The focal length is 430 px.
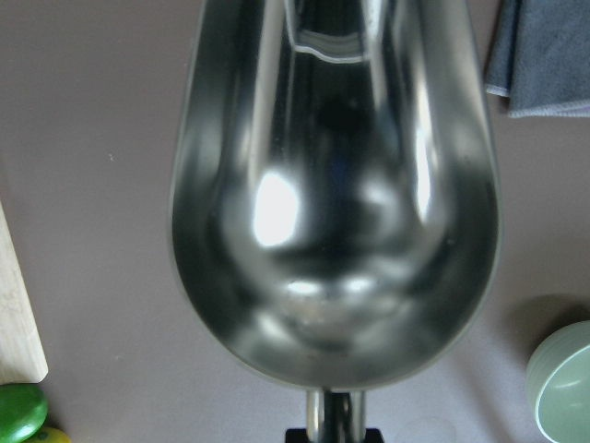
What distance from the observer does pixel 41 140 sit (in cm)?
31.6

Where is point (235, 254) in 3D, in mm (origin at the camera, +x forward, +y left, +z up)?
(147, 21, -12)

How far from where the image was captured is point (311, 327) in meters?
0.136

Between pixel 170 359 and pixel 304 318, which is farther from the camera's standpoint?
pixel 170 359

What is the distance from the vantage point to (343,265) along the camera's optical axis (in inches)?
5.90

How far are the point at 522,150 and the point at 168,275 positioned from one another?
1.046 feet

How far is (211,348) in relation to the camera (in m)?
0.392

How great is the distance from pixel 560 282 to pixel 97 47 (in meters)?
0.451

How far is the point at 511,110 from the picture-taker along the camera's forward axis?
1.115 ft

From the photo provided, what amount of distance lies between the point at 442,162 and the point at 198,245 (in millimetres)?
98

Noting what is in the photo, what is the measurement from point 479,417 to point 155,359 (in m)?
0.345

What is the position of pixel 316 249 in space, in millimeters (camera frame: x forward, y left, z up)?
(151, -7, -10)

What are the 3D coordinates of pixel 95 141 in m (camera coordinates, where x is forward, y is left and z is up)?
(0.320, 0.151, 0.059)

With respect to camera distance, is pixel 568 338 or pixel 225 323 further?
pixel 568 338

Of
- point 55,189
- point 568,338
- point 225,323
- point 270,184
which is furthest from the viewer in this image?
point 568,338

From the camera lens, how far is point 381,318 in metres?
0.141

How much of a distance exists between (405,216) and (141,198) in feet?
0.801

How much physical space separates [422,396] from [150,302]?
0.288 metres

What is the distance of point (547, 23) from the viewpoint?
1.041 ft

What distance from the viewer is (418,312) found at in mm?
144

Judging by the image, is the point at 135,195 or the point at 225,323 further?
the point at 135,195

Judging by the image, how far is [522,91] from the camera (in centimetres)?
33.2

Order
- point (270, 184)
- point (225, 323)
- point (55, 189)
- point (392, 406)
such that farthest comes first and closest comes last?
point (392, 406) → point (55, 189) → point (270, 184) → point (225, 323)
